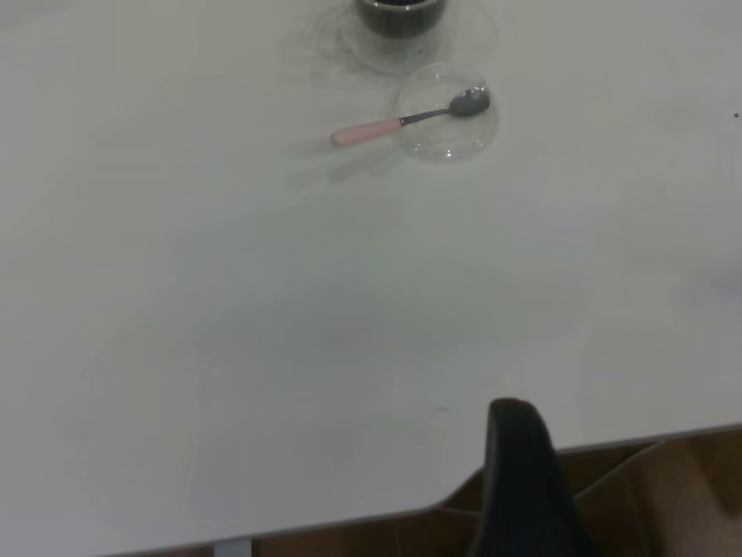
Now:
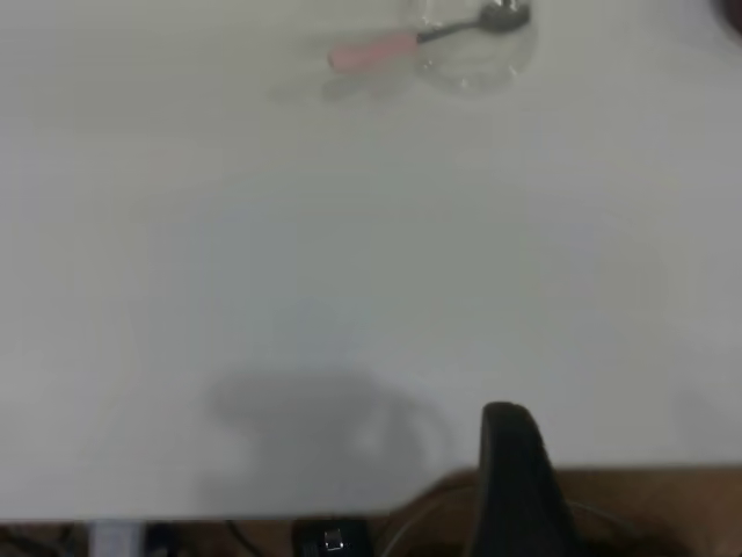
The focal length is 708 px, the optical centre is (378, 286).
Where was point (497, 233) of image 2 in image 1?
[491, 265]
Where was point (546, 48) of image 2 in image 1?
[507, 123]
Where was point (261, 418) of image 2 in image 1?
[299, 444]
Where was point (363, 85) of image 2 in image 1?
[361, 167]
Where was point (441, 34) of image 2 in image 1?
[419, 123]
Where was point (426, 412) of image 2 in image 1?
[450, 422]
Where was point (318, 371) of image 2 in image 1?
[347, 397]
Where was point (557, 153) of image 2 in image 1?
[530, 198]
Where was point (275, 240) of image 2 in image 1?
[299, 292]
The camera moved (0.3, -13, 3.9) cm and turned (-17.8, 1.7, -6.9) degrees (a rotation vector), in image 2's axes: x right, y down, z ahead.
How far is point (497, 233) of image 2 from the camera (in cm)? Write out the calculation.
Match in image 1: (491, 265)
Lens distortion: small
Corrected for the turn = (491, 265) rotated by (17.8, -1.7, 6.9) degrees = (491, 50)
Shift in y = 50 − 233 = -183 px
Pixels from centre = 50 − 286 = -236 px
Depth = (focal length × move down − pixels from centre × move ahead) / shift = (708 × (-13) − (-236) × 3.9) / (-183) = (-9204 − (-920.4)) / (-183) = -8283.6 / (-183) = 45.3 cm
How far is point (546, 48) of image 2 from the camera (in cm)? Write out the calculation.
Match in image 1: (507, 123)
Lens distortion: small
Corrected for the turn = (507, 123) rotated by (17.8, -1.7, 6.9) degrees = (536, -114)
Shift in y = -114 − 48 = -162 px
Pixels from centre = -114 − 286 = -400 px
Depth = (focal length × move down − pixels from centre × move ahead) / shift = (708 × (-13) − (-400) × 3.9) / (-162) = (-9204 − (-1560)) / (-162) = -7644 / (-162) = 47.2 cm
